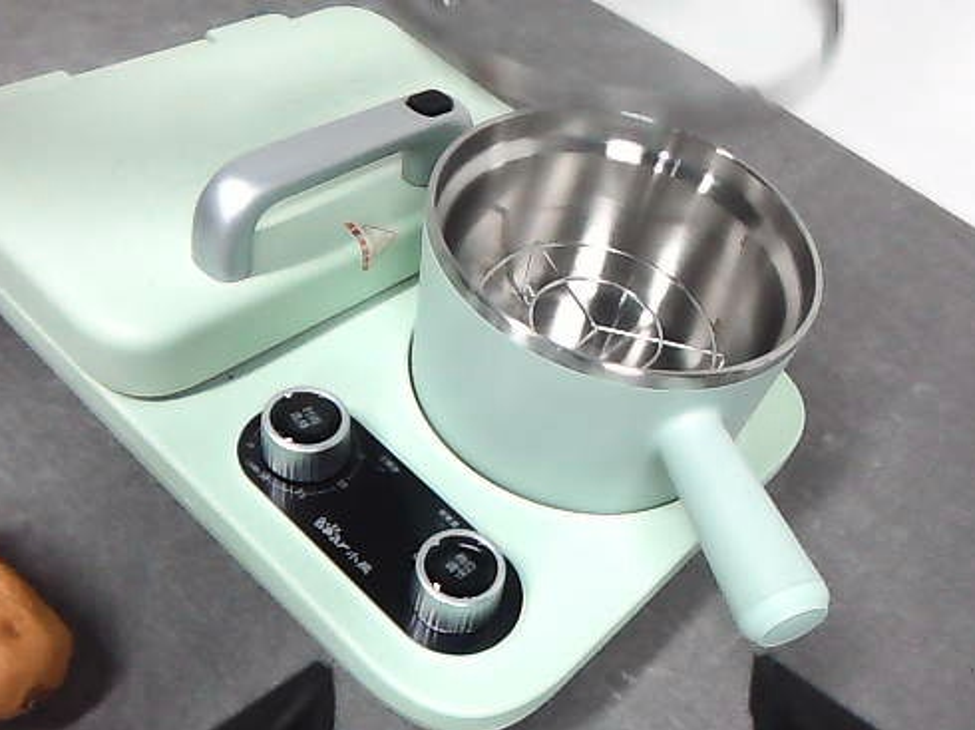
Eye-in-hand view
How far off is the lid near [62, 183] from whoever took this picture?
37.1 cm
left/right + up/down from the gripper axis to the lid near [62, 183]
19.7 cm left, 4.9 cm up
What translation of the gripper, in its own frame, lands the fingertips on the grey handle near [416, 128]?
5.3 cm left, 7.1 cm up, 30.2 cm forward
